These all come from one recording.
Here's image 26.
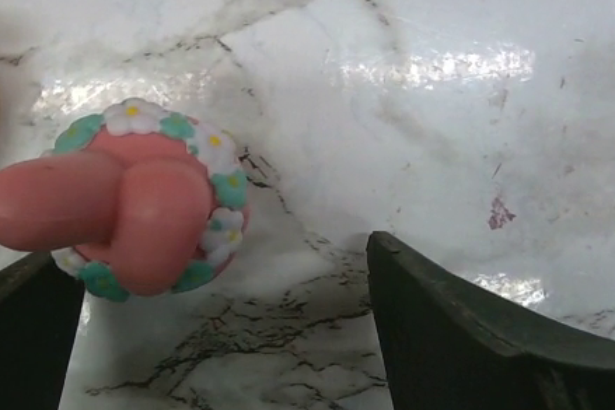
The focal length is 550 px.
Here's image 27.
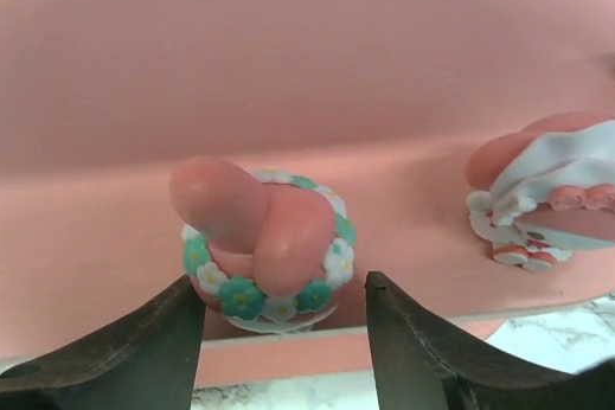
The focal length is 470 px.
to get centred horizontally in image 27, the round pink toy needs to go left.
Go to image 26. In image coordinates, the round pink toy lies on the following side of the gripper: left.
